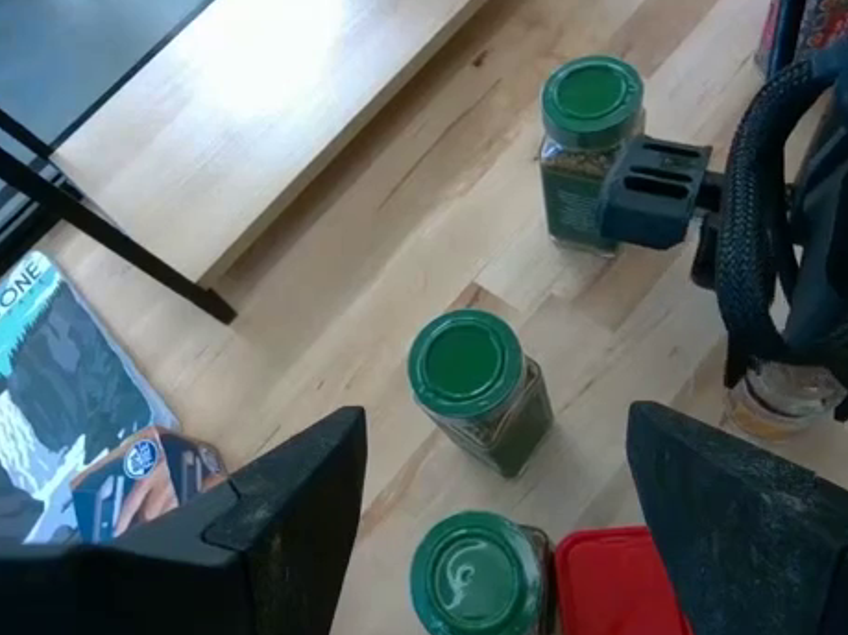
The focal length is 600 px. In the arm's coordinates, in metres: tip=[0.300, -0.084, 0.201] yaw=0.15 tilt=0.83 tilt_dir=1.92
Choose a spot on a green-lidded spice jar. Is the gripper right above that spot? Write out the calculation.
Green-lidded spice jar: at (477, 381)
Spot straight below the gripper: (537, 529)
Offset right in the picture ≈ -0.017 m
Offset up in the picture ≈ 0.050 m
Picture right, in the arm's axes = (cos(yaw), sin(yaw)) = (cos(0.15), sin(0.15)) = (0.989, 0.149)
Picture up, in the arm's axes = (-sin(yaw), cos(yaw)) = (-0.149, 0.989)
Move = offset right · picture right + offset up · picture up = -0.017 · (0.989, 0.149) + 0.050 · (-0.149, 0.989) = (-0.024, 0.047) m
New position = tip + move = (0.300, -0.084) + (-0.024, 0.047) = (0.276, -0.037) m
Distance to move = √((-0.024)² + 0.047²) = 0.053 m
Lined up (within 0.02 m)? 0.053 ≥ 0.02, so no
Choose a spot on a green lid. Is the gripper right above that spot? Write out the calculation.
Green lid: at (477, 569)
Spot straight below the gripper: (537, 529)
Offset right in the picture ≈ -0.019 m
Offset up in the picture ≈ -0.015 m
Picture right, in the arm's axes = (cos(yaw), sin(yaw)) = (cos(0.15), sin(0.15)) = (0.989, 0.149)
Picture up, in the arm's axes = (-sin(yaw), cos(yaw)) = (-0.149, 0.989)
Move = offset right · picture right + offset up · picture up = -0.019 · (0.989, 0.149) + (-0.015) · (-0.149, 0.989) = (-0.017, -0.018) m
New position = tip + move = (0.300, -0.084) + (-0.017, -0.018) = (0.283, -0.102) m
Distance to move = √((-0.017)² + (-0.018)²) = 0.025 m
Lined up (within 0.02 m)? 0.025 ≥ 0.02, so no
